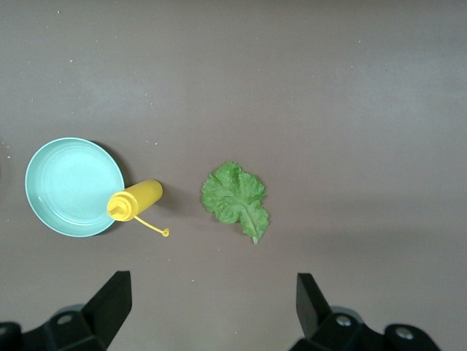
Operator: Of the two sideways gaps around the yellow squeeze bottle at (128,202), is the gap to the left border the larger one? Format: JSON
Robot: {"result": "no"}
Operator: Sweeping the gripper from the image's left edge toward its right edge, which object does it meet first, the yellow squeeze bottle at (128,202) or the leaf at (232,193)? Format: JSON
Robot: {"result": "the yellow squeeze bottle"}
